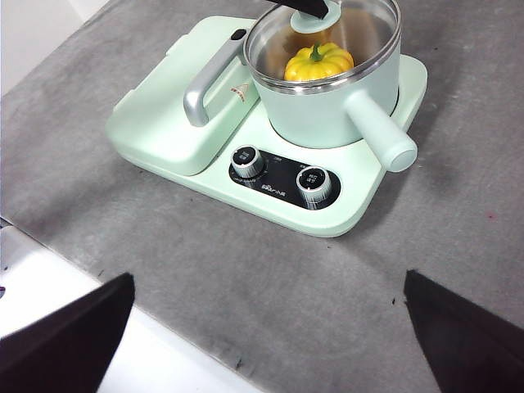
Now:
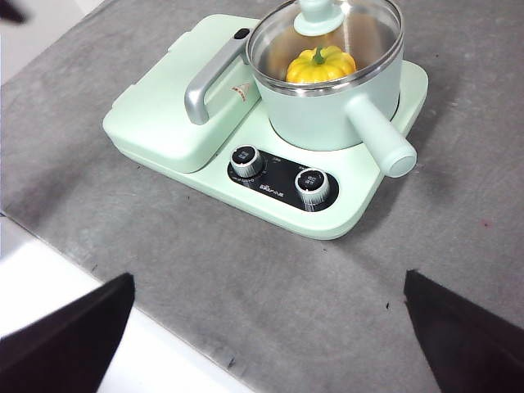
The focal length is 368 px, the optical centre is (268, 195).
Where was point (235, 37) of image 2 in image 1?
[232, 38]
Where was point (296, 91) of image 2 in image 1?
[295, 89]
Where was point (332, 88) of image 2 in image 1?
[331, 85]
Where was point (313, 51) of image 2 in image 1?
[310, 49]
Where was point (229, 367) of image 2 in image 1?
[237, 367]
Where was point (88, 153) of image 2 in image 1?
[90, 159]
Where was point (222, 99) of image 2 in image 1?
[221, 100]
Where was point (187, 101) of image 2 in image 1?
[186, 103]
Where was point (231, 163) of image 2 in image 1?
[232, 164]
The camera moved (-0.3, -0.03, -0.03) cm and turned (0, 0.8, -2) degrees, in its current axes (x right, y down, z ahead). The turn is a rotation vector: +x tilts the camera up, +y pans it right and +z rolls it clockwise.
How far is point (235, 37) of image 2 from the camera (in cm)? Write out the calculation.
In image 1: (232, 38)
Lens distortion: small
Without the rotation = (232, 38) rotated by (0, -0.8, 2) degrees = (232, 37)
Parallax in x = 232 - 235 = -3 px, too small to triangulate
Depth ≈ 44.8 cm
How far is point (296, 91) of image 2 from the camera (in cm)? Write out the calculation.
In image 1: (295, 89)
Lens distortion: small
Without the rotation = (295, 89) rotated by (0, -0.8, 2) degrees = (294, 90)
Parallax in x = 294 - 296 = -2 px, too small to triangulate
Depth ≈ 34.6 cm
